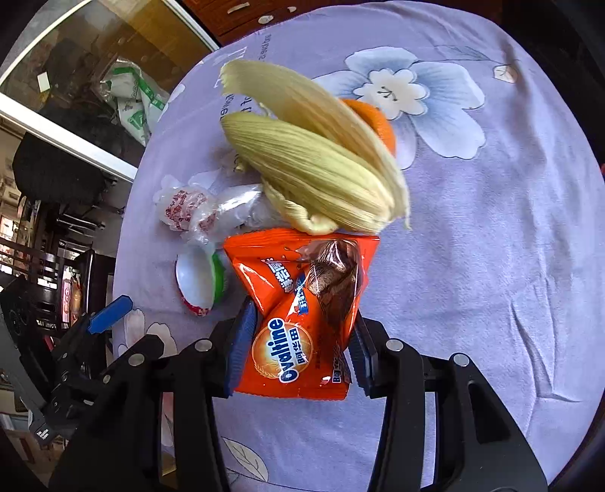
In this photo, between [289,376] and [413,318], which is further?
[413,318]

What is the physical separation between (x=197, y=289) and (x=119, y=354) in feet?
0.67

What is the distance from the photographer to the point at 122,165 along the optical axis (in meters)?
0.49

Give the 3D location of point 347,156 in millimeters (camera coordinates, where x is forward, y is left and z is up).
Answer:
(112, -25, 45)

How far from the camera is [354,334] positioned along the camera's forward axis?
0.09m

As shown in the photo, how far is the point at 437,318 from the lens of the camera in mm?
112

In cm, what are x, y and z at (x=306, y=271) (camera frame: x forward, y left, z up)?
(10.8, -0.3, -1.3)

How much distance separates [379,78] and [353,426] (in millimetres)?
273

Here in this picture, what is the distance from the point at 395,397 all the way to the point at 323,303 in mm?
57

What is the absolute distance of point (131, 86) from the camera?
25.12 inches

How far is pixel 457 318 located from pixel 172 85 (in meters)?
1.22

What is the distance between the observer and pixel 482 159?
117 mm

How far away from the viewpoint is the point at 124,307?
0.605 feet

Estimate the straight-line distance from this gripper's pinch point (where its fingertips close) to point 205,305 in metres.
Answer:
0.08

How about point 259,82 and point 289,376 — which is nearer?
point 289,376

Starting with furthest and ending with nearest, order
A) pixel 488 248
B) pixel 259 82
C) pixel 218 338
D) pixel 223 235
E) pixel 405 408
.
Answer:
1. pixel 223 235
2. pixel 259 82
3. pixel 488 248
4. pixel 218 338
5. pixel 405 408

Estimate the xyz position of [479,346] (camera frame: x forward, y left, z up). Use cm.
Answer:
(9.6, -10.5, -6.0)

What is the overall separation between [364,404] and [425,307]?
7.0cm

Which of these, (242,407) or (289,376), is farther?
(242,407)

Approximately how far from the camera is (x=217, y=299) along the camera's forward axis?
163mm

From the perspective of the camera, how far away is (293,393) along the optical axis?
0.09 metres

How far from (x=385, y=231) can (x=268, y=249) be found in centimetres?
7.3

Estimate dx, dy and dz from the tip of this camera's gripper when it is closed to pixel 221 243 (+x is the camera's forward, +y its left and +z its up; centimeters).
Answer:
(4.0, 6.0, 3.6)

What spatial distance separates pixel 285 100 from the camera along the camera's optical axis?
12.8cm

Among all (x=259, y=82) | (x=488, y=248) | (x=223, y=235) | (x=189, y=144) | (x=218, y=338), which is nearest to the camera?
(x=218, y=338)

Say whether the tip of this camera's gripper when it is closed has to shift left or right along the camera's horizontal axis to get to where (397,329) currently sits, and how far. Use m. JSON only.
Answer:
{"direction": "right", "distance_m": 0.056}

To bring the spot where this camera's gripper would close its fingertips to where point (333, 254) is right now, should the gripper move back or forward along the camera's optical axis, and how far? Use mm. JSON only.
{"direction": "back", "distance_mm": 23}
